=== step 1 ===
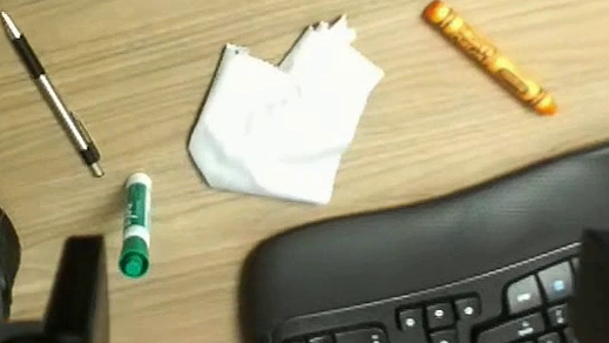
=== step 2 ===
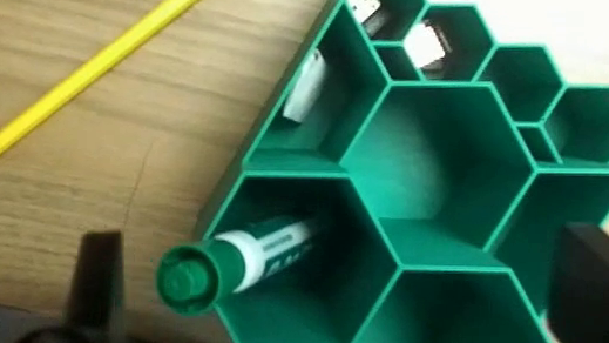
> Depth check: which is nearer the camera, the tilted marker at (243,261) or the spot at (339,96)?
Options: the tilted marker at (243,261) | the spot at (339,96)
the tilted marker at (243,261)
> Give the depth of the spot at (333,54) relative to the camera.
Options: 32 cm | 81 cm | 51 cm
32 cm
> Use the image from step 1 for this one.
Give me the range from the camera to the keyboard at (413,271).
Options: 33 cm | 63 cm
63 cm
